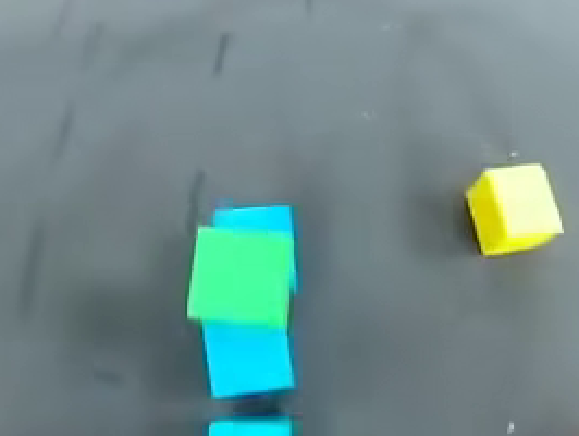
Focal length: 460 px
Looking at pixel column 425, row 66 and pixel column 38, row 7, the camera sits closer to pixel column 425, row 66.
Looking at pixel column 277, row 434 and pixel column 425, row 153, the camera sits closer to pixel column 277, row 434.
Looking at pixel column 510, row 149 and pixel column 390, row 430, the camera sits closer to pixel column 390, row 430.
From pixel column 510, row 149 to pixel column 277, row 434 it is eighteen centimetres.
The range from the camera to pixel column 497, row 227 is eighteen centimetres.
